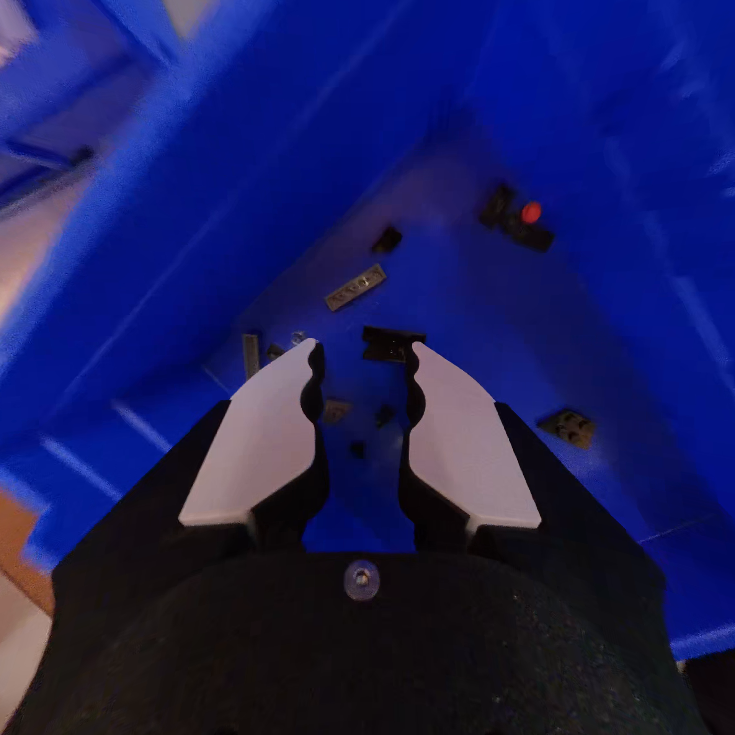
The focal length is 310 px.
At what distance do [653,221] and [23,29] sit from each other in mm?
240

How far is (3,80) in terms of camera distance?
0.315 ft

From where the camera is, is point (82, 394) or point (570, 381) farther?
point (570, 381)

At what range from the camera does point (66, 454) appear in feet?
0.374

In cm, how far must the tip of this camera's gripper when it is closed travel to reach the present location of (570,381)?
11.0

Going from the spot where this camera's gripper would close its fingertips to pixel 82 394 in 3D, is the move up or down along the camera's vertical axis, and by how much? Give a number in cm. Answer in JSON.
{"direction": "down", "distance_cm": 1.9}

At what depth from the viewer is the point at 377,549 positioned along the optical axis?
0.208 meters

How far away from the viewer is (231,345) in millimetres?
173

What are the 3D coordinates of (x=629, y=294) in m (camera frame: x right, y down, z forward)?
(0.102, -0.028, 0.120)

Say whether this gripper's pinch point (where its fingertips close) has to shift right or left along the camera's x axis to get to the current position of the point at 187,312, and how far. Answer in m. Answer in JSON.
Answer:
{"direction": "left", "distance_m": 0.067}

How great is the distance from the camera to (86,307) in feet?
0.250

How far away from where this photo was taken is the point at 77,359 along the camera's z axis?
91mm

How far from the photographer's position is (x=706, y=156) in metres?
0.067

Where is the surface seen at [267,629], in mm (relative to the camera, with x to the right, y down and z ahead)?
(-14, 37, 43)

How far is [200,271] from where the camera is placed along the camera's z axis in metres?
0.098

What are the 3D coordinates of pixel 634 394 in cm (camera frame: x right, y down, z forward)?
(13.8, 1.4, 15.9)

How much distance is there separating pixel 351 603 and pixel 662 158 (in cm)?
11.8

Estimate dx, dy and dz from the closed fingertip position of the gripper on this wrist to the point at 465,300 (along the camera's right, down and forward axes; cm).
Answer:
(5.0, -2.3, 0.8)

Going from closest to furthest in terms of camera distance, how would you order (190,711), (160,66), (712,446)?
(190,711) < (160,66) < (712,446)

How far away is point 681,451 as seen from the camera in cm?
16.7

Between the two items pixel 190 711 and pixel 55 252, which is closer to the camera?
pixel 190 711

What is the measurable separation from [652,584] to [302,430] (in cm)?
7.4

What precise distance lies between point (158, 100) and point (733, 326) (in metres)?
0.149

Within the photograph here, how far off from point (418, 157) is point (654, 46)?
0.083m

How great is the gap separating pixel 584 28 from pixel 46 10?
0.661 ft

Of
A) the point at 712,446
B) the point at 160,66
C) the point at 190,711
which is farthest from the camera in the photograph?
the point at 712,446

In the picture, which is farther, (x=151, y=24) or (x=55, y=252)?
(x=151, y=24)
